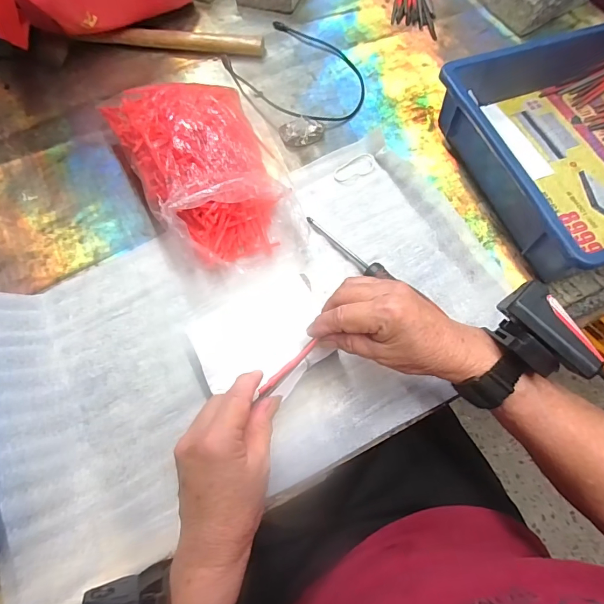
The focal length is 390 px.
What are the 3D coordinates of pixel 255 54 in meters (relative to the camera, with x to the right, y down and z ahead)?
(-0.068, -0.363, 0.576)

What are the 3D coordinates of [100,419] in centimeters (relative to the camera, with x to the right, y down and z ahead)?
(-19.4, 11.3, 37.8)

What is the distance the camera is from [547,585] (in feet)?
0.71

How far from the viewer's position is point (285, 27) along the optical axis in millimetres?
608

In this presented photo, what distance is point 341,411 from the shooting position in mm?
370

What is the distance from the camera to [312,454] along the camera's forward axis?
351 millimetres

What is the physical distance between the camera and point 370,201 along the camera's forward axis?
0.48 meters

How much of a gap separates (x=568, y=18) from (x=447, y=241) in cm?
49.1

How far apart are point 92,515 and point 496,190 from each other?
0.52 meters

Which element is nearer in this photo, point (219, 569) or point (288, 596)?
point (219, 569)

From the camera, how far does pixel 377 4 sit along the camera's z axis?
62.7 centimetres

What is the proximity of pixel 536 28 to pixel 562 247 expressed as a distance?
45.4cm

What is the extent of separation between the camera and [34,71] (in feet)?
1.86

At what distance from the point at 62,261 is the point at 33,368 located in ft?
0.43

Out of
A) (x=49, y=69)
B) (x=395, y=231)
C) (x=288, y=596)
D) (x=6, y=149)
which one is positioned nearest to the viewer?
(x=288, y=596)

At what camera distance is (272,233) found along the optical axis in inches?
17.56

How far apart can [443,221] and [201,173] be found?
273 mm

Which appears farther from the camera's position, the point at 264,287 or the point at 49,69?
the point at 49,69

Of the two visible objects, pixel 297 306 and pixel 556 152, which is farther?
pixel 556 152

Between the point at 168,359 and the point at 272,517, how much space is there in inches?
9.30

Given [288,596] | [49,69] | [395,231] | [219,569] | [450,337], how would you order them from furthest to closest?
[49,69] → [395,231] → [288,596] → [450,337] → [219,569]

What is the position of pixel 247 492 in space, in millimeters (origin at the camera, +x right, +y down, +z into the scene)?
(-35, 121, 248)

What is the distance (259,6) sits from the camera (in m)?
0.63
